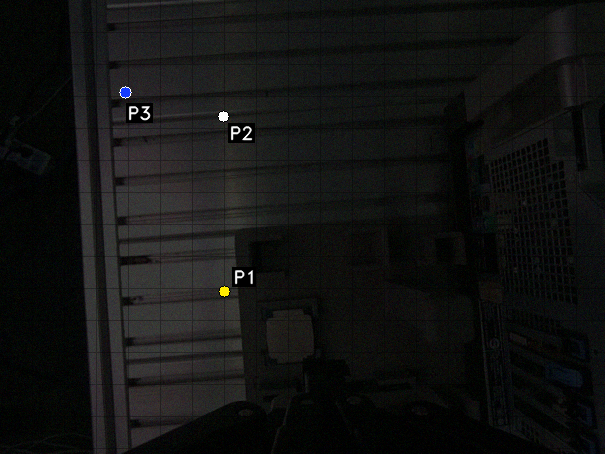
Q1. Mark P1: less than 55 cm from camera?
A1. yes

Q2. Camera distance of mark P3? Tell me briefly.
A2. Approximately 37.3 cm.

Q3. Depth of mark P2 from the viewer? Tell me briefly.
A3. Around 37.5 cm.

